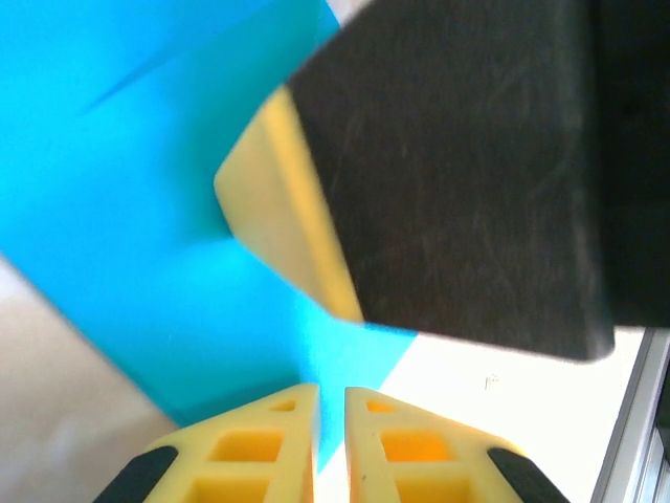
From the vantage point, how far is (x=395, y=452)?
71 mm

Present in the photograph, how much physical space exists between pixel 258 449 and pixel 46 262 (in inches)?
1.86

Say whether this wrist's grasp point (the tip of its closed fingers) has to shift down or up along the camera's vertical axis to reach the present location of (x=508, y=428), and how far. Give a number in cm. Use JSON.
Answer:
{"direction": "down", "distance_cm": 3.1}

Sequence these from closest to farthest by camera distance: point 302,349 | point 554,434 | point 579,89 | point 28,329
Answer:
1. point 579,89
2. point 28,329
3. point 302,349
4. point 554,434

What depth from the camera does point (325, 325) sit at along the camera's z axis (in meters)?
0.103

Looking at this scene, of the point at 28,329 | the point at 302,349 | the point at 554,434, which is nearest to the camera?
the point at 28,329

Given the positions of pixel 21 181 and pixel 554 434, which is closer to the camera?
pixel 21 181

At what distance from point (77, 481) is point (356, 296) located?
0.056m

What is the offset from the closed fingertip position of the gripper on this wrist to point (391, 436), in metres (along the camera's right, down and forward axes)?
(0.010, -0.003, -0.024)

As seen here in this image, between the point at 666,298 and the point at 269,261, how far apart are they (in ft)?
0.194

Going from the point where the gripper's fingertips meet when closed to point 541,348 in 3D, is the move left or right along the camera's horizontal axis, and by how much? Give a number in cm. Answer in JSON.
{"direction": "right", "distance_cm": 2.6}

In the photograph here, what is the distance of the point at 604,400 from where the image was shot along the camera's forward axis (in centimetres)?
21.8

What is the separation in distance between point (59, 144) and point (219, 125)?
0.098 ft

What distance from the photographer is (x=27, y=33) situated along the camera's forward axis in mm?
66

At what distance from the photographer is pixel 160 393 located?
7.7 centimetres

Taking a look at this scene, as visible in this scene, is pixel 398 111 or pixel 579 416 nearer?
pixel 398 111

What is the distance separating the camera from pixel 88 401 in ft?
0.229

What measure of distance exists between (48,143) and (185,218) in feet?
0.084

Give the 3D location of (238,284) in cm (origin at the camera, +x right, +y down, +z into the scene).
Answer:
(-1.9, 0.6, 8.8)

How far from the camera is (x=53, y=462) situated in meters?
0.066

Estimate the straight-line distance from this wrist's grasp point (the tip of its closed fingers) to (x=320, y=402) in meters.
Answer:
0.006

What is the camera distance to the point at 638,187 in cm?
4.5

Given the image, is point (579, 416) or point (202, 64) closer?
point (202, 64)

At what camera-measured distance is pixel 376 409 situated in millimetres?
80

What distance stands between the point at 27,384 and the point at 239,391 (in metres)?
0.038

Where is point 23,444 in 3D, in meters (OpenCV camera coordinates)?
(-0.048, 0.030, 0.064)

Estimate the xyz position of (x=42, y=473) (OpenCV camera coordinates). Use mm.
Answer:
(-46, 35, 65)
